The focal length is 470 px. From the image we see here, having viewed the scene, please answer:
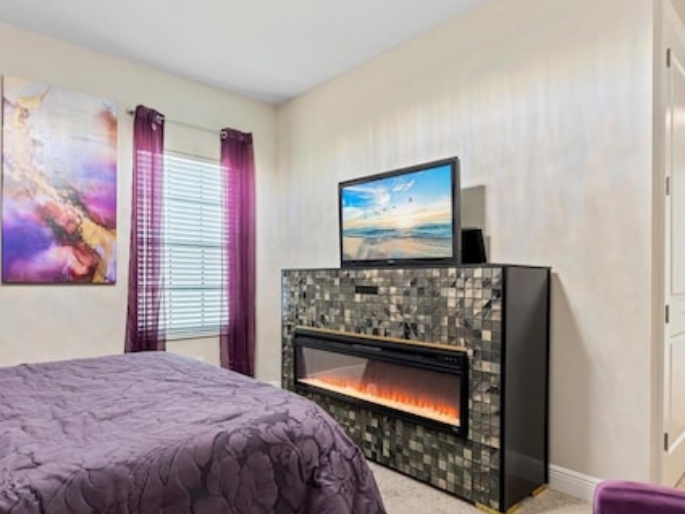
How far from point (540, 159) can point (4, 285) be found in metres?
3.45

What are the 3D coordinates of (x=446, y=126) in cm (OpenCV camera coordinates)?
(69, -85, 312)

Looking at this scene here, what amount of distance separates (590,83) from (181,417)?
8.14 ft

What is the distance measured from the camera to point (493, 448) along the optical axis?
2.23 metres

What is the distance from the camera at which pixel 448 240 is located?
8.73 ft

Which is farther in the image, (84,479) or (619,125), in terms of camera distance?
(619,125)

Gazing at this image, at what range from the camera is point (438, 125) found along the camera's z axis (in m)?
3.18

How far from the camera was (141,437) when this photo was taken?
1.33 metres

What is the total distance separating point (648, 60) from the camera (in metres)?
2.24

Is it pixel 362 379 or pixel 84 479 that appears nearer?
pixel 84 479

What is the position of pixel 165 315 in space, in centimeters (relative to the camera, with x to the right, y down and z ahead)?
(-142, 48, 383)

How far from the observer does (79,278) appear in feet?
11.3

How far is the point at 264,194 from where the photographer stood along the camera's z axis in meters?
4.58

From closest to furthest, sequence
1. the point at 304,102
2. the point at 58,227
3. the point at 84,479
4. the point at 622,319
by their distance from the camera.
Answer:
the point at 84,479
the point at 622,319
the point at 58,227
the point at 304,102

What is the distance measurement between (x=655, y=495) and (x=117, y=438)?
151 centimetres

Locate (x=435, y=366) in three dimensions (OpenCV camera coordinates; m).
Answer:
(0.51, 0.60, 2.50)

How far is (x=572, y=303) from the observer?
8.05 ft

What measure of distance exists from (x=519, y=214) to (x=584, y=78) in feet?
2.51

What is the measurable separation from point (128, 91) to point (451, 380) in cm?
324

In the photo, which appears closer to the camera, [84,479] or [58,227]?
[84,479]

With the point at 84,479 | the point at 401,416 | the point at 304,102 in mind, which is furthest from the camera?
the point at 304,102

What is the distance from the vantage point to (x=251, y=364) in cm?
425

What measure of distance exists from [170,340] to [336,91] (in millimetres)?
2497
